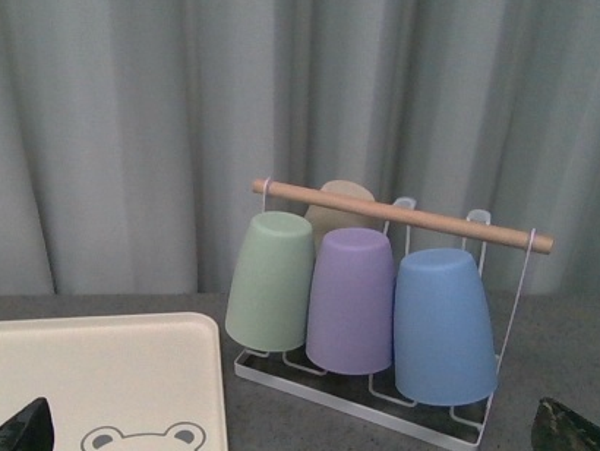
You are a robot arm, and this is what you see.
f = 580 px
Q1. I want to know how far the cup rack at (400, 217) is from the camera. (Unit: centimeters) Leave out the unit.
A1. 50.3

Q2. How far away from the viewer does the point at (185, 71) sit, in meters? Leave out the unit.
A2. 0.597

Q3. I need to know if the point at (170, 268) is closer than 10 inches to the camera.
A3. No

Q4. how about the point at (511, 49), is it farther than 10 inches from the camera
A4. Yes

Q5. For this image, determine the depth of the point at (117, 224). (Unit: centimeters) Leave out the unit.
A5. 63.6

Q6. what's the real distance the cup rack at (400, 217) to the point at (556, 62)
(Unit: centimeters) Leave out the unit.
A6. 28.7

